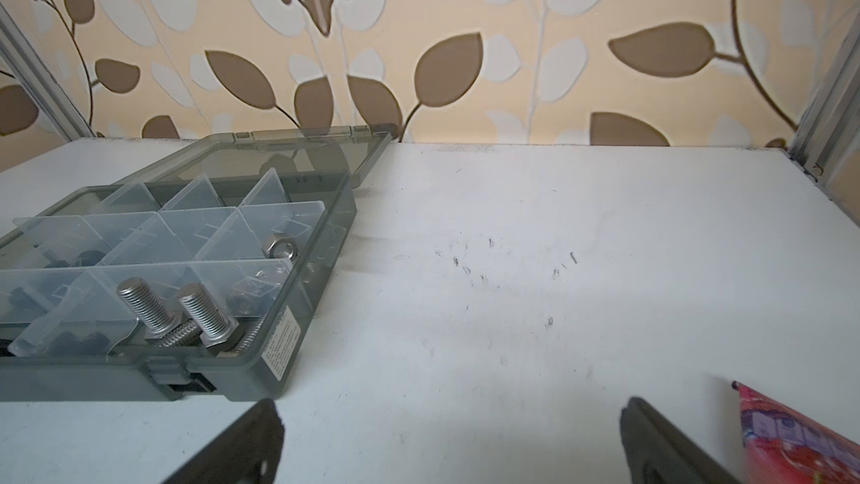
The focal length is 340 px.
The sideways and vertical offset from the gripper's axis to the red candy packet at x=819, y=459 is 14.1 centimetres to the right and 4.4 centimetres down.
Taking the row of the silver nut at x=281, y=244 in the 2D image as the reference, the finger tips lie below it.
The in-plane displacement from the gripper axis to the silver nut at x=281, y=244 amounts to 13.9 centimetres to the left and 5.2 centimetres down.
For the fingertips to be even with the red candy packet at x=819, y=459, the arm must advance 1.8 centimetres.
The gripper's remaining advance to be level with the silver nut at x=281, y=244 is 18.6 centimetres.
